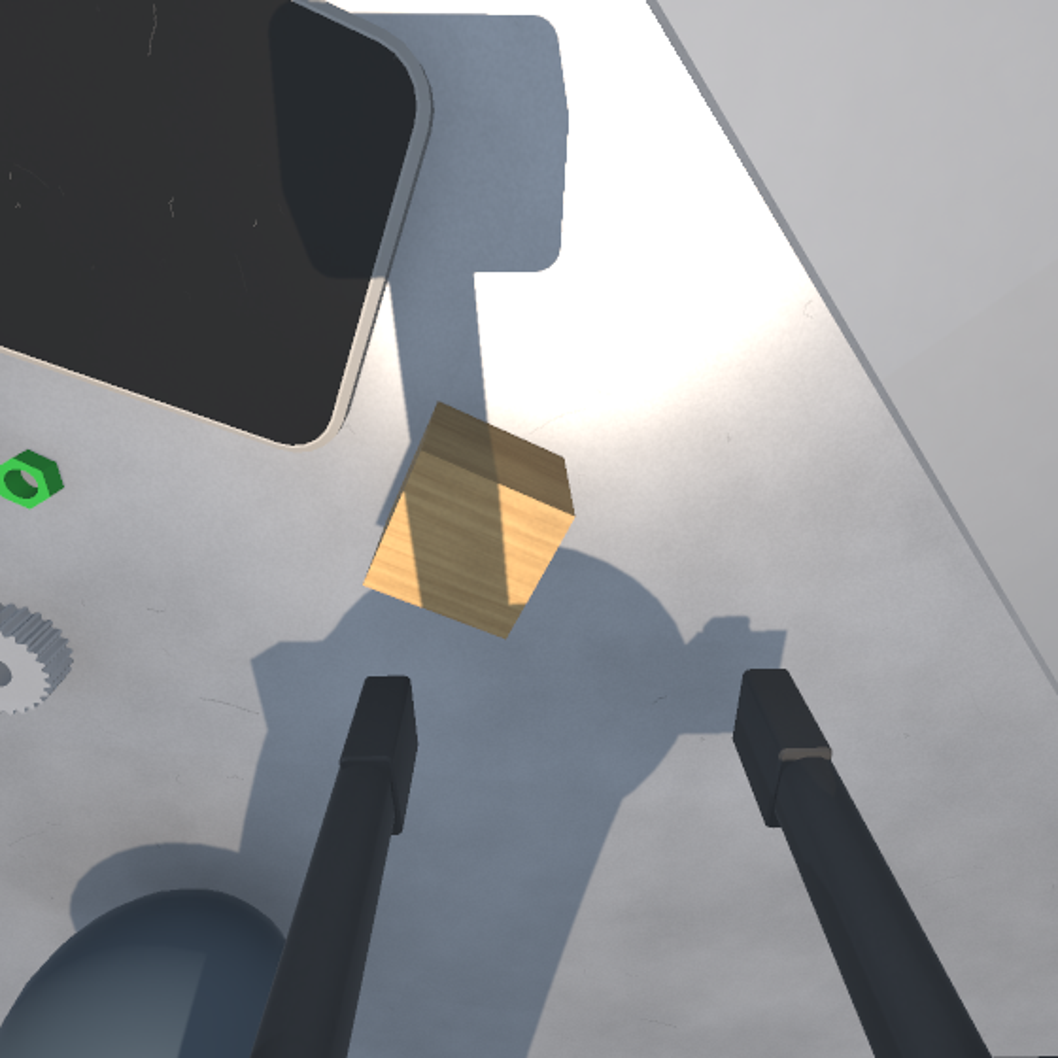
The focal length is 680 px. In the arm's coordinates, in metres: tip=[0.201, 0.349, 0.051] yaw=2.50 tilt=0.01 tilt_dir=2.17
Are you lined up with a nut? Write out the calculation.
Nut: at (21, 488)
Spot straight below the gripper: (568, 648)
Error right in the picture ≈ -0.111 m
Error up in the picture ≈ 0.045 m
Picture right, in the arm's axes = (cos(yaw), sin(yaw)) = (cos(2.50), sin(2.50)) = (-0.801, 0.598)
Picture up, in the arm's axes = (-sin(yaw), cos(yaw)) = (-0.598, -0.801)
Move = error right · picture right + error up · picture up = -0.111 · (-0.801, 0.598) + 0.045 · (-0.598, -0.801) = (0.062, -0.102) m
Goal = tip + move = (0.201, 0.349) + (0.062, -0.102) = (0.263, 0.247) m
Length of the move = √(0.062² + (-0.102)²) = 0.119 m
Lined up (within 0.02 m)? 0.119 ≥ 0.02, so no
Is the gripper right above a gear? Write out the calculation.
Gear: at (29, 658)
Spot straight below the gripper: (568, 648)
Error right in the picture ≈ -0.118 m
Error up in the picture ≈ 0.008 m
Picture right, in the arm's axes = (cos(yaw), sin(yaw)) = (cos(2.50), sin(2.50)) = (-0.801, 0.598)
Picture up, in the arm's axes = (-sin(yaw), cos(yaw)) = (-0.598, -0.801)
Move = error right · picture right + error up · picture up = -0.118 · (-0.801, 0.598) + 0.008 · (-0.598, -0.801) = (0.090, -0.077) m
Goal = tip + move = (0.201, 0.349) + (0.090, -0.077) = (0.291, 0.272) m
Length of the move = √(0.090² + (-0.077)²) = 0.118 m
Lined up (within 0.02 m)? 0.118 ≥ 0.02, so no
